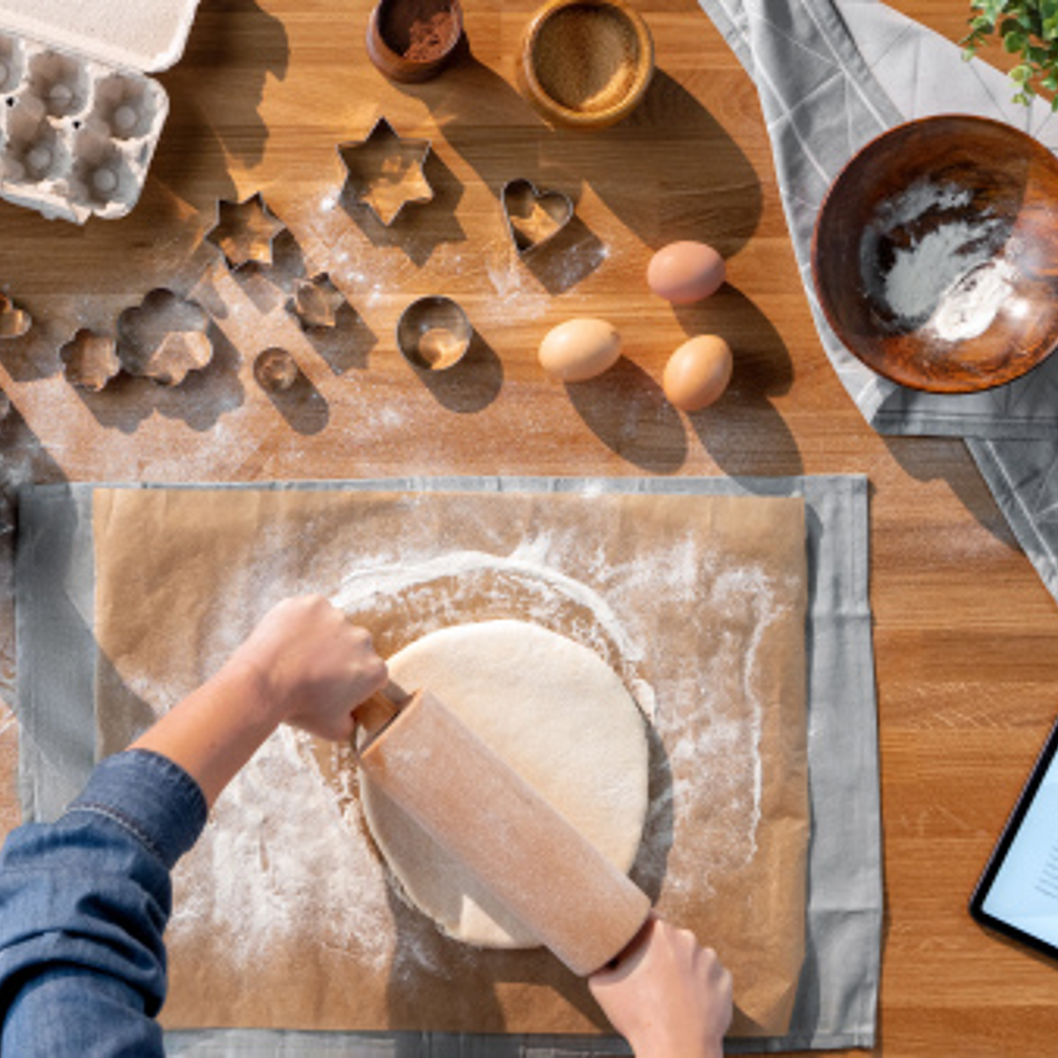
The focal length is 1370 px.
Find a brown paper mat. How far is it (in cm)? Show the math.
Position in the image: (549, 571)
Opposite edges: (104, 740), (799, 727)
Apparent span = sqrt((799 - 104)^2 + (740 - 727)^2) = 695 px
Physical span: about 50.7 cm
Distance = focal length * physical span / apparent span = 1370 * 50.7 / 695 = 99.9 cm
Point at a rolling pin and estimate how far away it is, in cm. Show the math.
Position in the image: (499, 827)
Opposite edges: (364, 702), (624, 946)
Apparent span = sqrt((624 - 364)^2 + (946 - 702)^2) = 357 px
Physical span: about 23.5 cm
Distance = focal length * physical span / apparent span = 1370 * 23.5 / 357 = 90.2 cm
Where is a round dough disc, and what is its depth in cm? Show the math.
Position in the image: (530, 737)
Opposite edges: (449, 934), (568, 640)
Apparent span = sqrt((568 - 449)^2 + (934 - 640)^2) = 317 px
Physical span: about 22.8 cm
Distance = focal length * physical span / apparent span = 1370 * 22.8 / 317 = 98.5 cm
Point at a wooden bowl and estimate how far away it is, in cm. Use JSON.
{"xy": [1015, 242], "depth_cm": 97.7}
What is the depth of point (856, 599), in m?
1.014
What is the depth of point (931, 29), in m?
1.010
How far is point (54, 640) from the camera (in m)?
1.003
